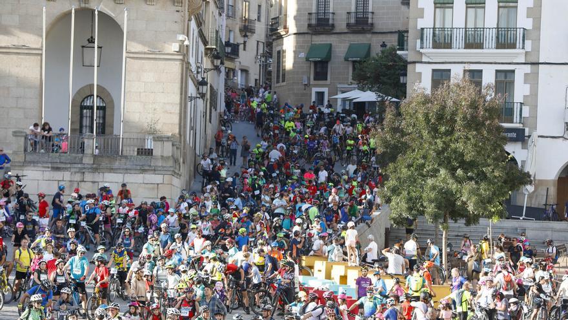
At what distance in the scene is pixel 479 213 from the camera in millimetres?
38688

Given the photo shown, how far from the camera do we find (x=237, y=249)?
107 ft

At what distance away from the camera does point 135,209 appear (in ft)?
121

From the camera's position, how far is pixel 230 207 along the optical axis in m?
39.2

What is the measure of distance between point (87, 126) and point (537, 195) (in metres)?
17.4

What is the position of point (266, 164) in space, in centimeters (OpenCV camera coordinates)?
(-69, 18, 4900)

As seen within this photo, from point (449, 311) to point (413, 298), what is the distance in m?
1.45

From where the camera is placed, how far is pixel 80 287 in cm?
2858

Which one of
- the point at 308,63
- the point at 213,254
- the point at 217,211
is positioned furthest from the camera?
the point at 308,63

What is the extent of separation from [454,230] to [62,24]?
15.7 metres

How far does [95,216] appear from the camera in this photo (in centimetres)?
3569

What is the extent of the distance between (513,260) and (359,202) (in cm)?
694

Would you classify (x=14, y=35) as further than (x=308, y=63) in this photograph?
No

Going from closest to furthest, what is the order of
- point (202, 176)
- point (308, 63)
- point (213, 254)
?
1. point (213, 254)
2. point (202, 176)
3. point (308, 63)

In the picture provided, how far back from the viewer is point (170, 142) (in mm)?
40562

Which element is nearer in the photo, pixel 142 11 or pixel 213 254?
pixel 213 254

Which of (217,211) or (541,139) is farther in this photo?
(541,139)

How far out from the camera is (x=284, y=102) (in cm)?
7494

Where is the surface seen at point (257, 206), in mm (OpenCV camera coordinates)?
(-896, 1554, 42031)

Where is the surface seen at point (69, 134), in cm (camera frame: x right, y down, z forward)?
(-695, -81, 4069)

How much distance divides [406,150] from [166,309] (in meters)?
14.2

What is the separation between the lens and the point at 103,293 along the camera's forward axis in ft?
94.1

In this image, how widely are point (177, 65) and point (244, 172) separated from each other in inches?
204
